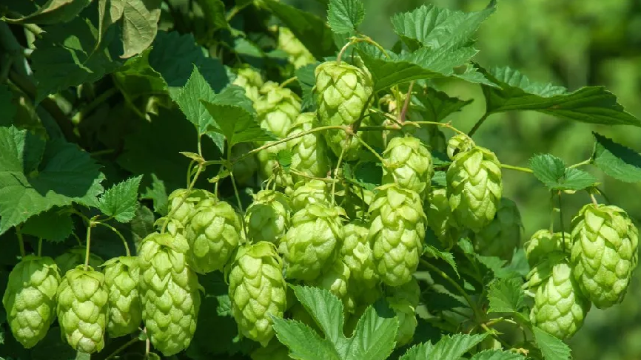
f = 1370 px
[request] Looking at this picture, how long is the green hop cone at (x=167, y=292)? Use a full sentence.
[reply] The object referred to as the green hop cone at (x=167, y=292) is roughly 1.5 in long.
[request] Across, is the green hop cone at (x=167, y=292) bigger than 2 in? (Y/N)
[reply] N.
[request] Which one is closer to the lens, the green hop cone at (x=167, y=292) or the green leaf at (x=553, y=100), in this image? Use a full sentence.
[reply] Between the green leaf at (x=553, y=100) and the green hop cone at (x=167, y=292), the nearer to the camera turns out to be the green hop cone.
